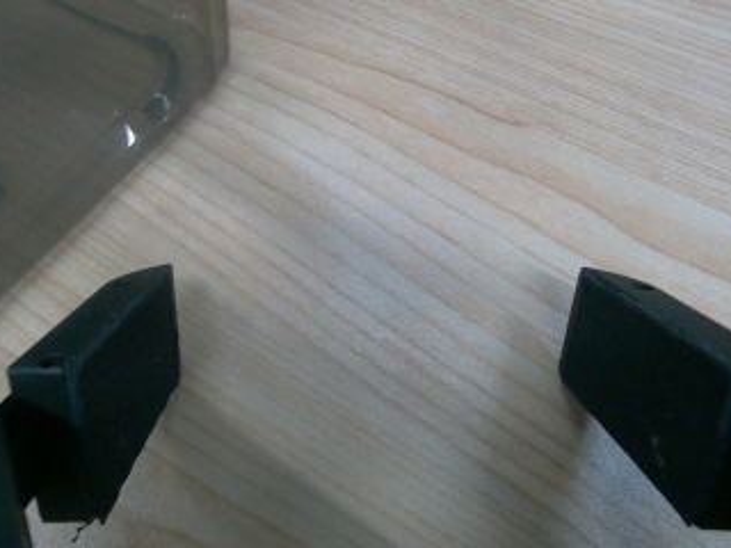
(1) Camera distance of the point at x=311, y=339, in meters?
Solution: 0.105 m
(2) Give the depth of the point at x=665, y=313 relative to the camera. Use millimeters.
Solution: 74 mm
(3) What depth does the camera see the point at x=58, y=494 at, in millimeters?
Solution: 60 mm
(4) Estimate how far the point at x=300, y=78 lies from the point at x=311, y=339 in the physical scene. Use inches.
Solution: 3.1 in
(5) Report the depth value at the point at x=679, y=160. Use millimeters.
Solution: 135 mm
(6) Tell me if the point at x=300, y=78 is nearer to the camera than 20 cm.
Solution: yep
